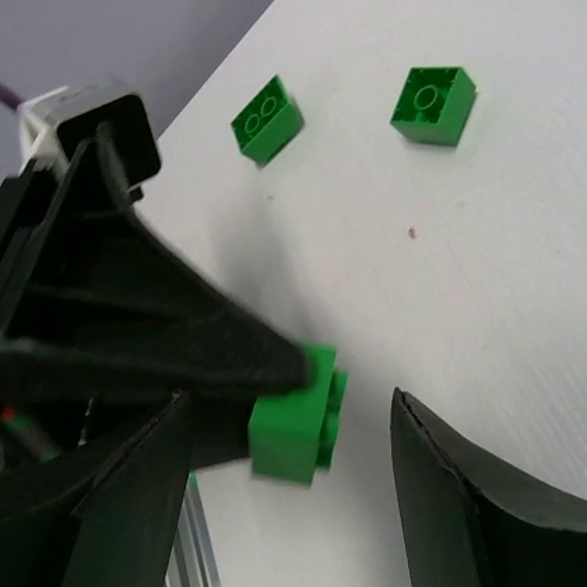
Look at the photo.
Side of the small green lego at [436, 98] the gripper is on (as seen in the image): left
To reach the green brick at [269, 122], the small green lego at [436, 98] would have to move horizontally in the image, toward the left.
